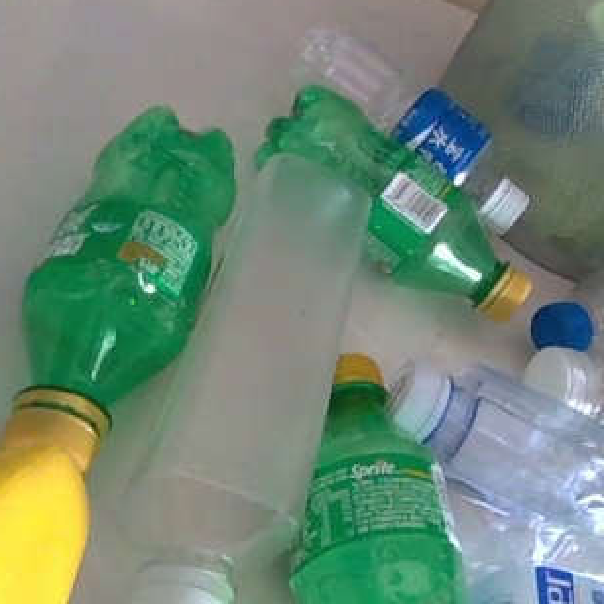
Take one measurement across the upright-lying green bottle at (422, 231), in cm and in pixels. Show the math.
Real span ≈ 15.2 cm
Endpoints: (291, 116), (514, 312)
Span in the image = √((514 - 291)² + (312 - 116)²) = 297 px
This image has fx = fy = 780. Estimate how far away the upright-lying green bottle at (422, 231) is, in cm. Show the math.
Distance = focal length · real span / span in the image = 780 · 15.2 / 297 = 39.9 cm
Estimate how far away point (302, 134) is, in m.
0.389
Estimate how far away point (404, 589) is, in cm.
25.1
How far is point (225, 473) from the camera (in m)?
0.247
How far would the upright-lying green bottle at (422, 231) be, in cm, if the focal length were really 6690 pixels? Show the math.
Distance = focal length · real span / span in the image = 6690 · 15.2 / 297 = 342.4 cm
